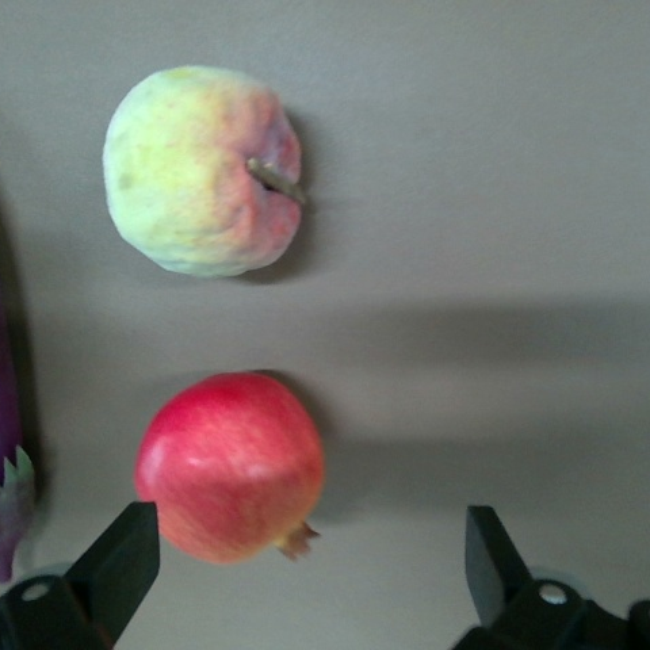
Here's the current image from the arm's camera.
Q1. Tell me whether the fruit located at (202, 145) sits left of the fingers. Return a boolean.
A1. True

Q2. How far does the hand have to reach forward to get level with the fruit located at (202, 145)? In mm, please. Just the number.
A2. 25

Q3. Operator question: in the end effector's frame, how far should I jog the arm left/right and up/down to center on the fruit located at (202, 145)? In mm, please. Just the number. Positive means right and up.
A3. (-39, 118)

